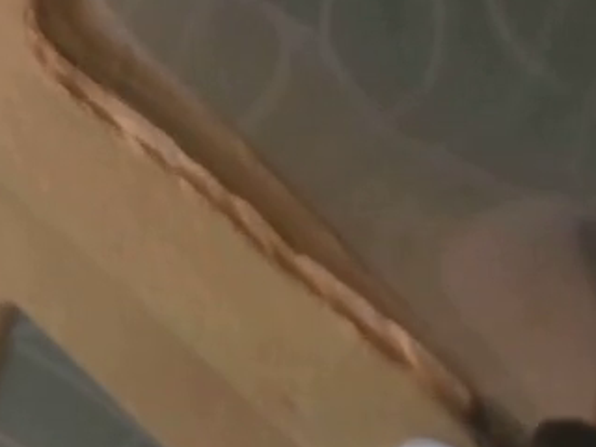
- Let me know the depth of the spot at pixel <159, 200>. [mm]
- 162 millimetres
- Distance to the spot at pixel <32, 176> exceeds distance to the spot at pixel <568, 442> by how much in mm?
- 70 millimetres
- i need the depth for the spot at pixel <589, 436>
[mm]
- 108 millimetres
